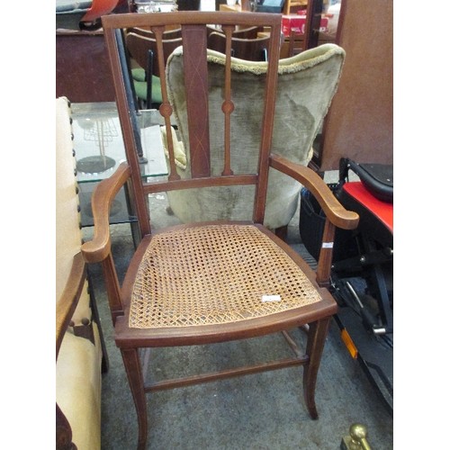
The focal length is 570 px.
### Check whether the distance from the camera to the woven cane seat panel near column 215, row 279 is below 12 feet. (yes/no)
Yes

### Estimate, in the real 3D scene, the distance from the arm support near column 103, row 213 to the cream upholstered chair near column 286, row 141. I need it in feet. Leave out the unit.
2.2

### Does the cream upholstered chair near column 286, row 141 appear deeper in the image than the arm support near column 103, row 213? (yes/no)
Yes

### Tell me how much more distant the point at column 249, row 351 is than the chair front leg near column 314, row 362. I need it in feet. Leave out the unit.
1.0

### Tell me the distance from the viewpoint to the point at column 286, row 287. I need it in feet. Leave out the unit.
4.6

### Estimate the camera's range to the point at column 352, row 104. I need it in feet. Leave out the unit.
7.4

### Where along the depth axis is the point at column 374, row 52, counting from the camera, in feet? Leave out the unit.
6.9

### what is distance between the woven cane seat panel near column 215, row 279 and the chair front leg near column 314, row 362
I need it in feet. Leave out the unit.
1.1

